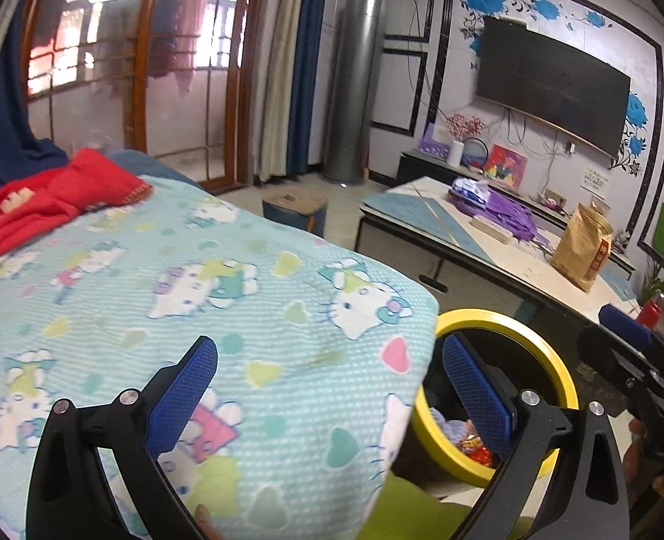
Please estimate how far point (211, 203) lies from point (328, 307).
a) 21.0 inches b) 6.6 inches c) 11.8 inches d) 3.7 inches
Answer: c
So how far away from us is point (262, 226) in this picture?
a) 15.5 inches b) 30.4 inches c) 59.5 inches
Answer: a
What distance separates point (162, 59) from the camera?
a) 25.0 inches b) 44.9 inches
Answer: b
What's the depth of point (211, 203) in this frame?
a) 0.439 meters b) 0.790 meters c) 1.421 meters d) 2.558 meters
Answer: a
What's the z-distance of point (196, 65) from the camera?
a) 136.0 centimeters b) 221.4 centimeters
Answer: a
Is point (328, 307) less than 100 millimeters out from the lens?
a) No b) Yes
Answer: a
